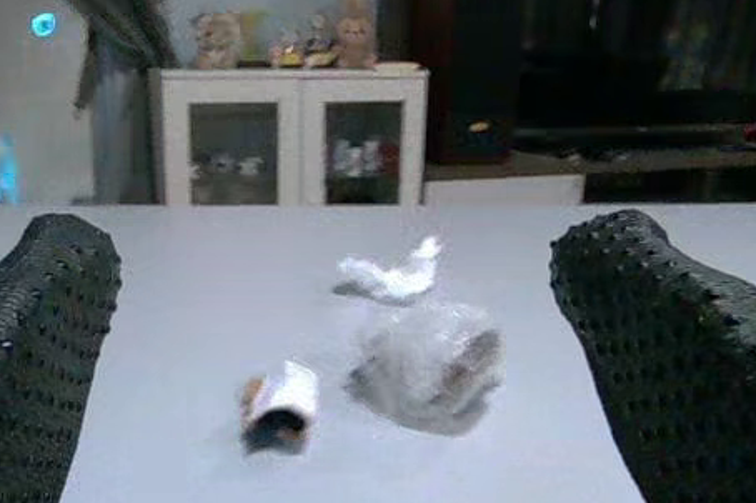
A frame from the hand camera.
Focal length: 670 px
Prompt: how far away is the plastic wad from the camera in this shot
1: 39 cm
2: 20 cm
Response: 1: 39 cm

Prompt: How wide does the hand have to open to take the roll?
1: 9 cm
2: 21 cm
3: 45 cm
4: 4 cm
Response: 4: 4 cm

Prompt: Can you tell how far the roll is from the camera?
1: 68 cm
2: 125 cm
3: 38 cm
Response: 3: 38 cm

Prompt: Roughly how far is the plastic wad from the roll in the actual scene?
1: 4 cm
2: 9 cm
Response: 2: 9 cm

